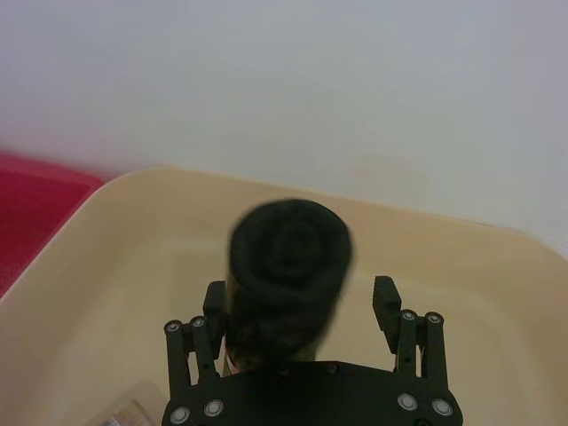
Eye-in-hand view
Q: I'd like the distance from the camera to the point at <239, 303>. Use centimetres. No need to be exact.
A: 13 centimetres
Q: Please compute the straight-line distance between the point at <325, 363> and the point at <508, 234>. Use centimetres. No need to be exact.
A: 20 centimetres
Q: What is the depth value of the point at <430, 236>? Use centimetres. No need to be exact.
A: 27 centimetres
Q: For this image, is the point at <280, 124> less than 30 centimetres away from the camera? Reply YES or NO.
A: YES
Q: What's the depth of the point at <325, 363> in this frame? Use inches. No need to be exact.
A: 4 inches
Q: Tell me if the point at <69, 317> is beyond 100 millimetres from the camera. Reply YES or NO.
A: YES
